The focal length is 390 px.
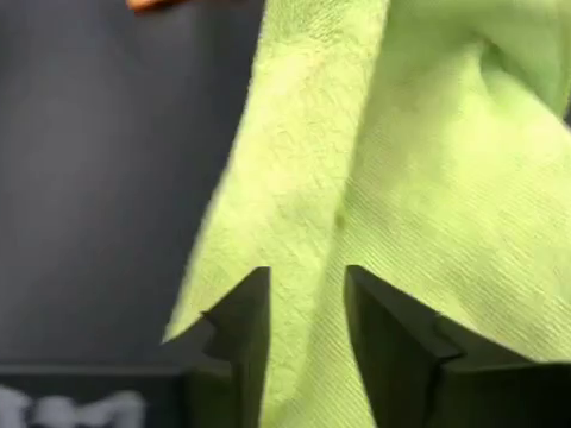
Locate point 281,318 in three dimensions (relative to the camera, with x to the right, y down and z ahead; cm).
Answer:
(-0.2, 3.7, 13.6)

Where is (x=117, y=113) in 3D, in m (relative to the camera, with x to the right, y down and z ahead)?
(-0.101, -0.060, 0.227)

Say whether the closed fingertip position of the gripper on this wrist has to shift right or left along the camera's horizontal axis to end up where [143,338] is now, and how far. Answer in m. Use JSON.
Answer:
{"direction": "left", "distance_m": 0.069}

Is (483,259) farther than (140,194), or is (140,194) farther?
(140,194)

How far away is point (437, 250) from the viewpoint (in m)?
0.149

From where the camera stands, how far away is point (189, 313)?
14.5 centimetres

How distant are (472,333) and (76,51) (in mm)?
287

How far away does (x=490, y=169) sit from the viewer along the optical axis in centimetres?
15.6

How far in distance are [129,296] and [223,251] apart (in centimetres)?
6.2

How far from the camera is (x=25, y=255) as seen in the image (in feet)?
0.632

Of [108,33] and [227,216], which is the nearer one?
[227,216]

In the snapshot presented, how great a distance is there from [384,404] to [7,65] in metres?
0.313

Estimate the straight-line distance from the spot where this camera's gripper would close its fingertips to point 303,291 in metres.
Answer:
0.030

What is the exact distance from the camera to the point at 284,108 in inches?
6.31

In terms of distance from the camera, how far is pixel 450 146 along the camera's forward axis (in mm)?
161

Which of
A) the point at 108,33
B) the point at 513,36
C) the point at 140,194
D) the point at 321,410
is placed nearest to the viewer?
the point at 321,410

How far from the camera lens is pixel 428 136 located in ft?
0.541

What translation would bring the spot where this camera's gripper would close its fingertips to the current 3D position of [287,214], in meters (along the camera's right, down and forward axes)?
(-0.005, -0.019, 0.036)

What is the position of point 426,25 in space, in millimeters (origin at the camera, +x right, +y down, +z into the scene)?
(61, -82, 171)

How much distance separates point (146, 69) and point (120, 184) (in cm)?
8.3

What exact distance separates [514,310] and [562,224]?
1.44 inches

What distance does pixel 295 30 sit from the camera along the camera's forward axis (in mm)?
169

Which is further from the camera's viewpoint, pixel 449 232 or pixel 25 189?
pixel 25 189

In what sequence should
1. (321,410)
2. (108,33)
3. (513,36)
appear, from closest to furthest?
(321,410) < (513,36) < (108,33)

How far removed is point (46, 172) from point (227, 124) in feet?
0.355

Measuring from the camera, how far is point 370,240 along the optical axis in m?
0.153

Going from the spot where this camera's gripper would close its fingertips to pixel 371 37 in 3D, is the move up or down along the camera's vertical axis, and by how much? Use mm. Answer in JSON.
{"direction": "up", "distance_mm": 89}
